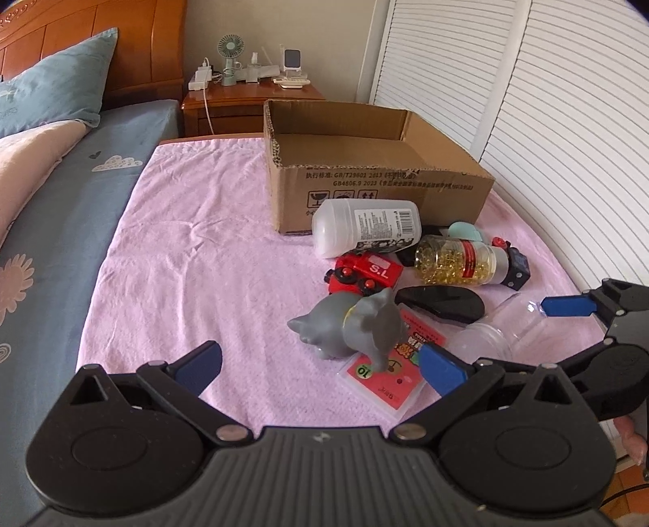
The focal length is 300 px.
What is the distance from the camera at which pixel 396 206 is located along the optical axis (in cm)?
24.6

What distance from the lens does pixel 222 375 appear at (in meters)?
0.191

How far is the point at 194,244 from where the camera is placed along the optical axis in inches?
10.70

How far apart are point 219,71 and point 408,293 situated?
1171 millimetres

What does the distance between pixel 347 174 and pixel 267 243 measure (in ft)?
0.321

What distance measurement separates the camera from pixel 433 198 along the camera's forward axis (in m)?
0.297

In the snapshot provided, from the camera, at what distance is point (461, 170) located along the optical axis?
0.351 metres

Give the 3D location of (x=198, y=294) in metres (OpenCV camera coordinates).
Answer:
(-0.100, 0.018, 0.236)

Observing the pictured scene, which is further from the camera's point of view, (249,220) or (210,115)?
(210,115)

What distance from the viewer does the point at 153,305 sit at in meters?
0.221

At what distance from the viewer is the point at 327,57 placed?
42.90 inches

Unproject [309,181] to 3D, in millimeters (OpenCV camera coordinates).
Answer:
(-9, -78, 253)

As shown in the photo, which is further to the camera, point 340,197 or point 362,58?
point 362,58

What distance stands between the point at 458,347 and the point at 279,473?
0.621ft

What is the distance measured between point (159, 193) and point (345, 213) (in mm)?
243

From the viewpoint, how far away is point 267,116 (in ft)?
1.124

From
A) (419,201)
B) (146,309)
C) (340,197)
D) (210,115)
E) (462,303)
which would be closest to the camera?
(146,309)

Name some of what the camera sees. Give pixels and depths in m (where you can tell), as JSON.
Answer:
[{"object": "red toy train", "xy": [365, 273], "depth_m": 0.236}, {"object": "white bottle", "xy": [365, 226], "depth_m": 0.234}, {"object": "red card box", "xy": [392, 371]}, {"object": "grey elephant toy", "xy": [353, 328], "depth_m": 0.169}, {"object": "blue sheet", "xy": [61, 226]}, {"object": "open cardboard box", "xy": [377, 182], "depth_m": 0.269}]
